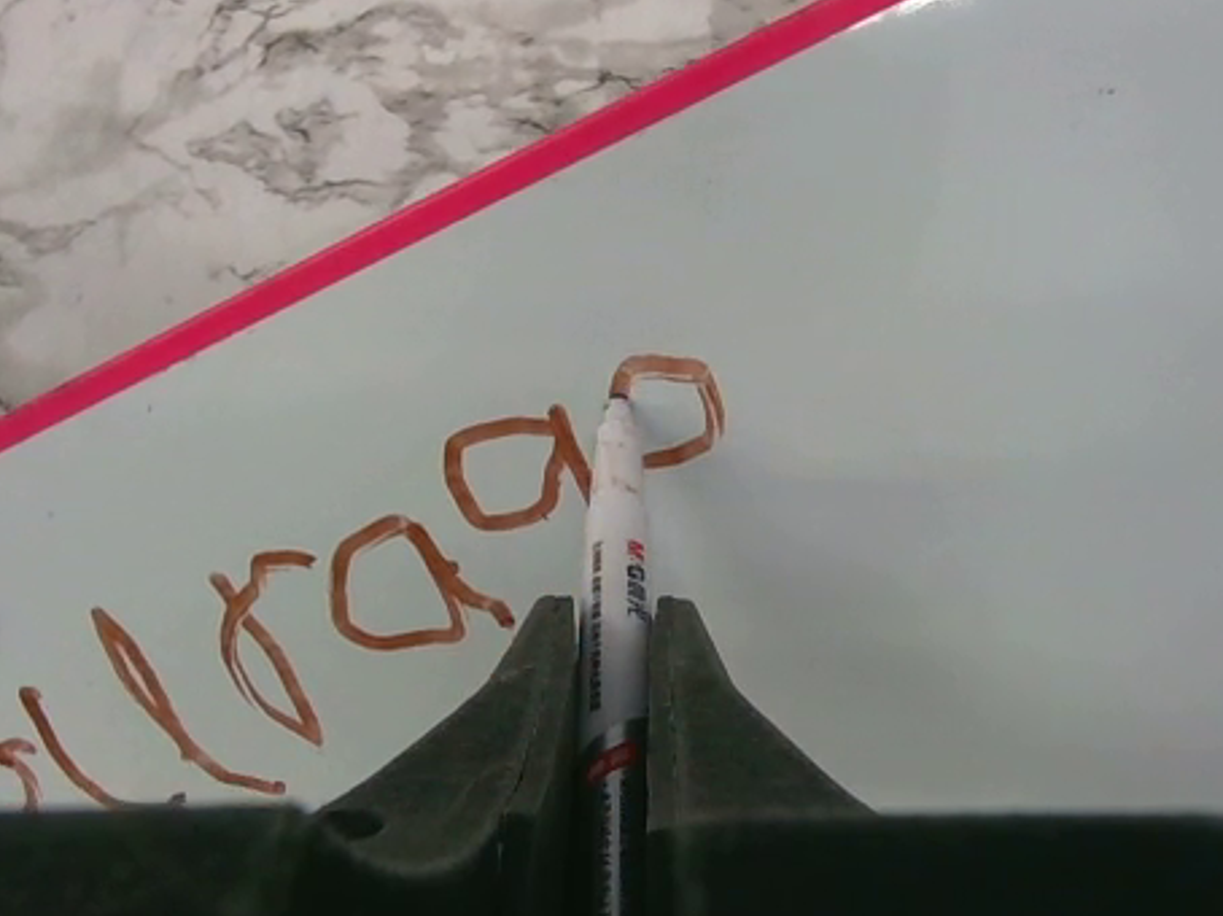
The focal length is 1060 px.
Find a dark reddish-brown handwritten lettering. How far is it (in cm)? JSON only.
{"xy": [461, 599], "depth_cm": 19.7}
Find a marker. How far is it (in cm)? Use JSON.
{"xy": [618, 594], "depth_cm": 13.6}
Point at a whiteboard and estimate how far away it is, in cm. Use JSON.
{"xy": [1097, 297], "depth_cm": 16.7}
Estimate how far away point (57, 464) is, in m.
0.192
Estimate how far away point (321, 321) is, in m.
0.179
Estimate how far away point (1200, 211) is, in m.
0.161
